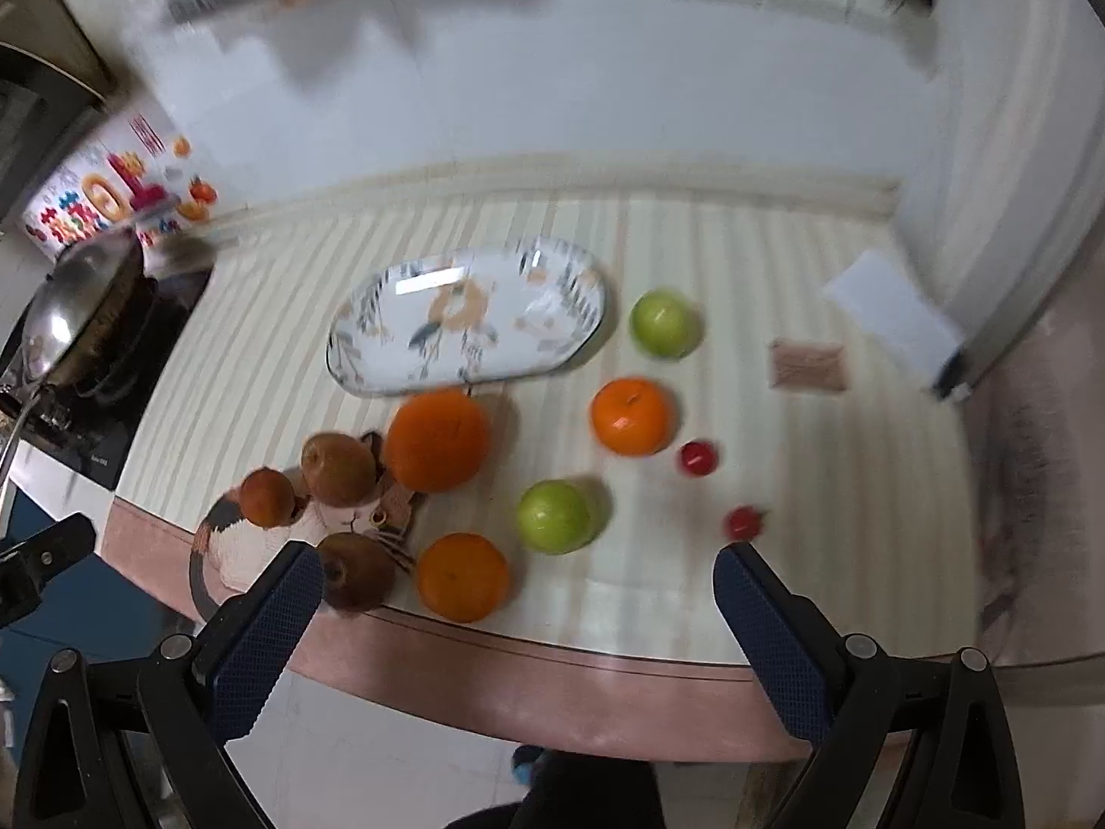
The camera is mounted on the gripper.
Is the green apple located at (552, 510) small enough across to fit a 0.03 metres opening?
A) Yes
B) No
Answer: B
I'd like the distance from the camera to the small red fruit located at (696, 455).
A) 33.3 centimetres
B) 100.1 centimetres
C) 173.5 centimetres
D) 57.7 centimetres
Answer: A
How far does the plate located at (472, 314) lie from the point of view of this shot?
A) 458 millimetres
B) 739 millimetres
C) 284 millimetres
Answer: A
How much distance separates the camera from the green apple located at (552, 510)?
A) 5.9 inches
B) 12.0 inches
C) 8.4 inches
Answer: B
